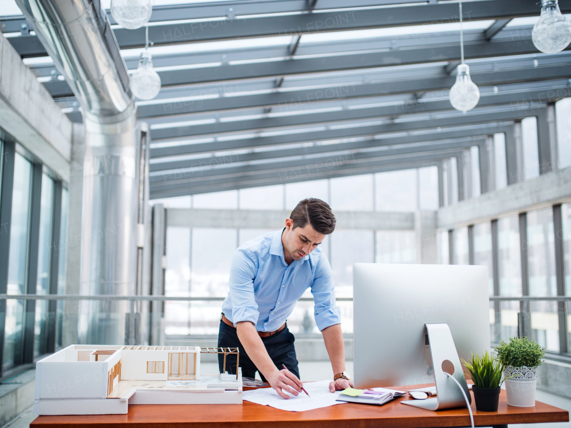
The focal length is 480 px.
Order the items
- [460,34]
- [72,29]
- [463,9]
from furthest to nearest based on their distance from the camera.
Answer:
[460,34] > [463,9] > [72,29]

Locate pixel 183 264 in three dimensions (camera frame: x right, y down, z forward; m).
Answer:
(-2.32, 1.17, 10.93)

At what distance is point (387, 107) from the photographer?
701 centimetres

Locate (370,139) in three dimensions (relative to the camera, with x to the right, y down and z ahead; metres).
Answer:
(1.52, -1.34, 8.69)

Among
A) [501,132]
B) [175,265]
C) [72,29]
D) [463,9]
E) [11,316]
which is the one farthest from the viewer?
[175,265]

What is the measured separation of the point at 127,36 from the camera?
418 cm

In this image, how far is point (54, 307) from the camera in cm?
394

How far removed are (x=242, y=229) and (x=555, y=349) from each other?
22.6 ft

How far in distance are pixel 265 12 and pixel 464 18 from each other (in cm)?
178

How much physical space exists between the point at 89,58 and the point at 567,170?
6.11m

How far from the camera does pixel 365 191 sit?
38.2 ft

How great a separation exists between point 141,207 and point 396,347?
15.4 ft

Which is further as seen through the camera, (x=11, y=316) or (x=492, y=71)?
(x=492, y=71)

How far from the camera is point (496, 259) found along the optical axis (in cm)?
862

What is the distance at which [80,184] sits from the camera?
564 cm

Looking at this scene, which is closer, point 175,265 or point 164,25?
point 164,25

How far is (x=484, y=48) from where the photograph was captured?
5132 millimetres

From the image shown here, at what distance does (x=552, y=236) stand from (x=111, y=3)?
689 centimetres

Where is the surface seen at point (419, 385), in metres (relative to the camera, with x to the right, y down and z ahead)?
(0.59, 0.76, 2.13)

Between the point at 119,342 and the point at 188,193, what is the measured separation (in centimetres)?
740

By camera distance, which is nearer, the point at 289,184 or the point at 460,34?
the point at 460,34

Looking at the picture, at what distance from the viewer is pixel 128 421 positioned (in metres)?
1.45

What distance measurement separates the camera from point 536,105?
7454 millimetres
